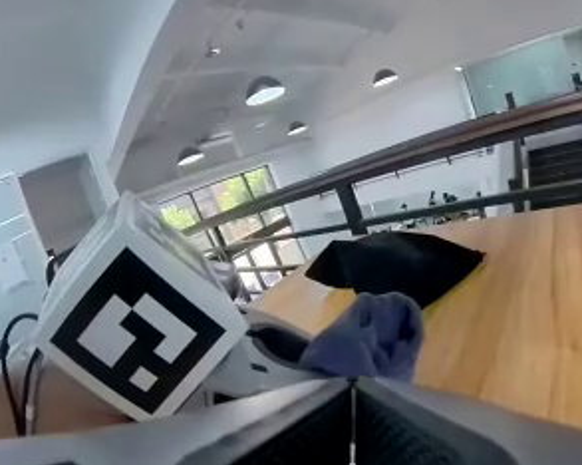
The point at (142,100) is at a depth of 232 cm.
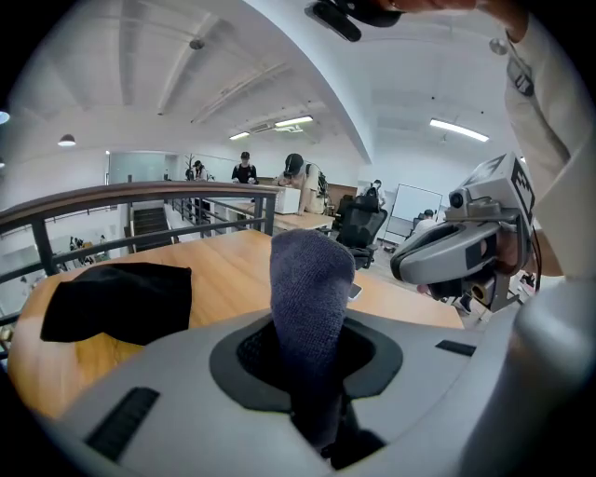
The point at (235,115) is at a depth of 328 cm.
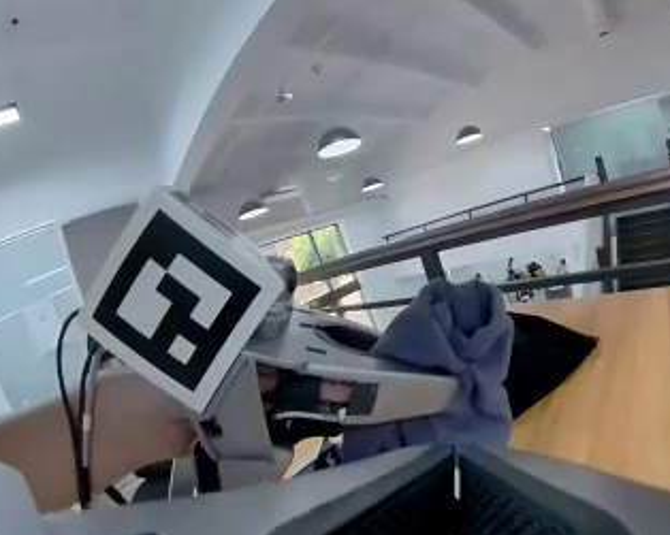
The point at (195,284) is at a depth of 13 cm.
